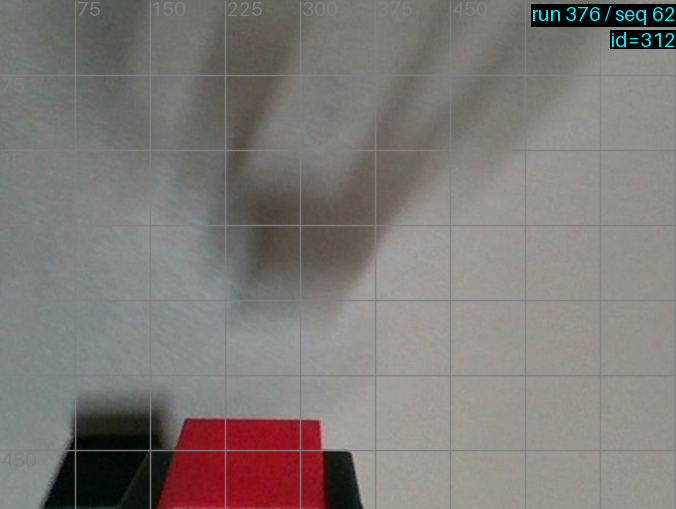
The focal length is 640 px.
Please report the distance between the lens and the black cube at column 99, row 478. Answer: 203 mm.
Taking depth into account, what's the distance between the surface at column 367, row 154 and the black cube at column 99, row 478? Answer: 136 mm.
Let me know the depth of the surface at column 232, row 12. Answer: 161 mm.
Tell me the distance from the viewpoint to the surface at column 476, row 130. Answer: 176 mm.
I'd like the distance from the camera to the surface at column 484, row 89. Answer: 170 mm.
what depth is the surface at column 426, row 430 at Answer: 232 mm.
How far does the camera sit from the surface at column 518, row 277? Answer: 196 mm.
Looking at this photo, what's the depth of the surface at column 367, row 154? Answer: 179 mm.
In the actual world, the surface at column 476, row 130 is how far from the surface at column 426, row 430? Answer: 112 mm.
